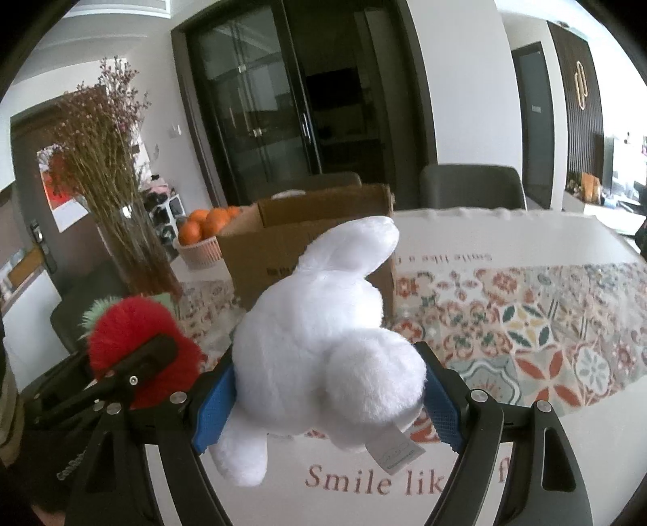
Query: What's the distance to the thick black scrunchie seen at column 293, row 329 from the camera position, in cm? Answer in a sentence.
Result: No thick black scrunchie in view, so I can't say.
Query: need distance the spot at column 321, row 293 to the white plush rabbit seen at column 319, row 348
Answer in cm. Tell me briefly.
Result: Around 2.2cm.
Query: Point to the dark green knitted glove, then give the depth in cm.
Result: I can't spot any dark green knitted glove.
